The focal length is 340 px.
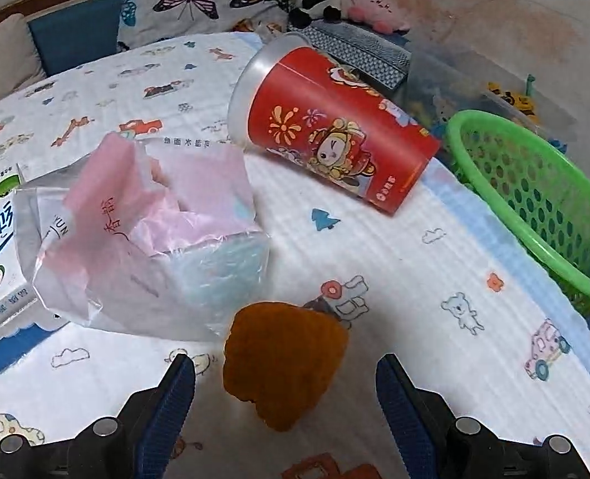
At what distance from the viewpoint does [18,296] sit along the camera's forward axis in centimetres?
10.9

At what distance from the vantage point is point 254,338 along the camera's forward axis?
0.386 feet

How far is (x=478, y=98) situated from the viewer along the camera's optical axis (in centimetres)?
64.5

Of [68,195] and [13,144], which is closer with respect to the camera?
[68,195]

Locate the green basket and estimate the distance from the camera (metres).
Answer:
(556, 205), 0.365 metres

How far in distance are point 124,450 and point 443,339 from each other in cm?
15.4

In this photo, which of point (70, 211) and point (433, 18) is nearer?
point (70, 211)

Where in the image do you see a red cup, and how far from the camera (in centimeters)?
(328, 139), 18.6 centimeters

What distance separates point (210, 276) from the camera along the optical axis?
15.0 cm

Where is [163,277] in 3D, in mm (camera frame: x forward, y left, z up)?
(145, 59, -16)

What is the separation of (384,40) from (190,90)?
2.882 ft

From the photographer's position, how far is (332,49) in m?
1.048

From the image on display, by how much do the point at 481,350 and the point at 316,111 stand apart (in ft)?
0.519

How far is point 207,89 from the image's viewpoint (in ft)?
1.038

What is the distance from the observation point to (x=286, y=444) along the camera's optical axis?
4.75 inches

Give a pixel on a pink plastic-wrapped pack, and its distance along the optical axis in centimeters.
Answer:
[155,227], 15.1 centimeters

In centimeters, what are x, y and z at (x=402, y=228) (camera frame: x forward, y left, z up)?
(20.9, -6.8, 0.8)

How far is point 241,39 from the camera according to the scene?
439 millimetres

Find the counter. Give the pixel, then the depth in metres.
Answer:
(394, 284), 0.180 metres

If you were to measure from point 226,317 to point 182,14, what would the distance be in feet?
3.619

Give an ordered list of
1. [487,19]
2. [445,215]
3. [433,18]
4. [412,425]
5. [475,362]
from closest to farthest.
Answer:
[412,425] < [475,362] < [445,215] < [487,19] < [433,18]
